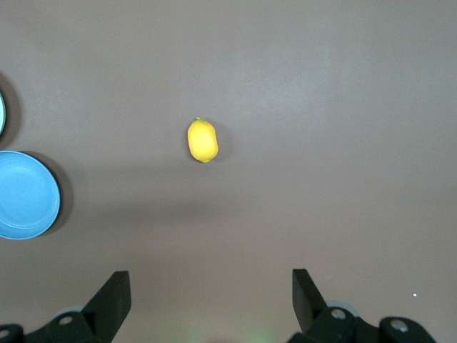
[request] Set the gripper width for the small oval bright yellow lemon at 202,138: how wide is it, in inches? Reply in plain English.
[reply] The true width of the small oval bright yellow lemon at 202,138 is 2.1 inches.
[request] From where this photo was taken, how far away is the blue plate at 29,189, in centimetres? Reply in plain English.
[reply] Along the camera's viewing axis, the blue plate at 29,189 is 60.5 centimetres out.
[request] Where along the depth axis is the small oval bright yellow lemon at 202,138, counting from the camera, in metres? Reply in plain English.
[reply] Relative to the camera, the small oval bright yellow lemon at 202,138 sits at a depth of 0.530 metres.
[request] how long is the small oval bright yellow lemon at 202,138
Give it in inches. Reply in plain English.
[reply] The span of the small oval bright yellow lemon at 202,138 along its longest direction is 3.6 inches.
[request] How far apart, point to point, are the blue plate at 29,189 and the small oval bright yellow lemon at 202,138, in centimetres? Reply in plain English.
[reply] Straight-line distance, the blue plate at 29,189 to the small oval bright yellow lemon at 202,138: 41.0 centimetres.
